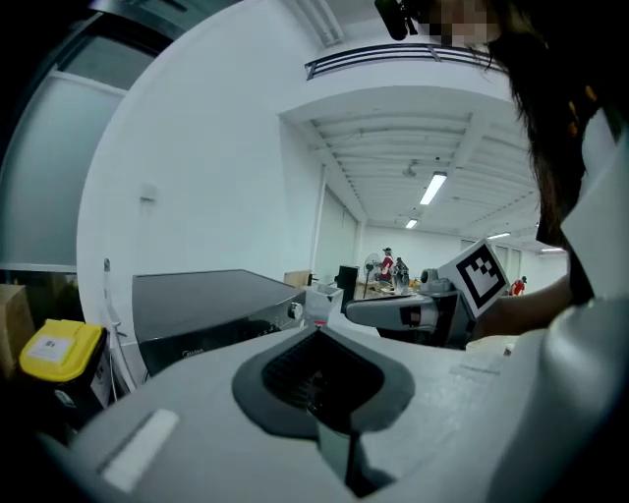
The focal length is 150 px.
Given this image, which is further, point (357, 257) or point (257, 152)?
point (357, 257)

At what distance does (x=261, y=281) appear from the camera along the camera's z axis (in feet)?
2.237

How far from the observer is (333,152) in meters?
2.073

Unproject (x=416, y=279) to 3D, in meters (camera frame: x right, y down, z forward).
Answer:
(3.465, 0.887, 4.589)

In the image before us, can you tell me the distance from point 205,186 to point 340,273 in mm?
2731

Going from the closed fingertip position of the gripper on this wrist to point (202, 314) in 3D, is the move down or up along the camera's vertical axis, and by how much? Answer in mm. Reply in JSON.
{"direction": "down", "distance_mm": 96}

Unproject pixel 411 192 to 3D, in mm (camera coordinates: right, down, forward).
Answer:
(2059, -1360, 2786)

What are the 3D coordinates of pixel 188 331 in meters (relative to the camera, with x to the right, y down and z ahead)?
(-0.258, 0.156, 0.222)

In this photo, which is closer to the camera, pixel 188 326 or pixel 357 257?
pixel 188 326

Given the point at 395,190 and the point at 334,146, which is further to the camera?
the point at 395,190

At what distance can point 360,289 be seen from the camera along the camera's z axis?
4557 millimetres

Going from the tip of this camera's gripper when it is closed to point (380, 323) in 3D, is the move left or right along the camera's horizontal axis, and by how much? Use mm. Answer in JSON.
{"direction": "right", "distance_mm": 62}

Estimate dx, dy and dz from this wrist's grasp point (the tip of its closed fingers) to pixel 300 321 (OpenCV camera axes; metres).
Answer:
(-0.080, 0.240, 0.498)

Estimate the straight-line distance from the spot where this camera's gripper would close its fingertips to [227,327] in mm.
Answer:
310

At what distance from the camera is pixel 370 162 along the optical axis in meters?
2.158

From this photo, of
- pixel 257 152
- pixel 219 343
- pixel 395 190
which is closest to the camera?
pixel 219 343

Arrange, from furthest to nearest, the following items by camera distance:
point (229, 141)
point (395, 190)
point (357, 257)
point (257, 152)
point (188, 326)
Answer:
point (357, 257)
point (395, 190)
point (257, 152)
point (229, 141)
point (188, 326)

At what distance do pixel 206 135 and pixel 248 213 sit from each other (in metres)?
0.654

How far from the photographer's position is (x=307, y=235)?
2.035 metres

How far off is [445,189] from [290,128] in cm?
288.4

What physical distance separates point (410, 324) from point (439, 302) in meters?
0.040

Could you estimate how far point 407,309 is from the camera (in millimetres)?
138

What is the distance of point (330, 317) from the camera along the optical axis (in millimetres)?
1686

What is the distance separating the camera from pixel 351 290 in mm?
2917

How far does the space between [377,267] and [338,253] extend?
1219 mm

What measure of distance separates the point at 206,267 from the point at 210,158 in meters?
0.742

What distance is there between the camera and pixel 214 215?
88.2 cm
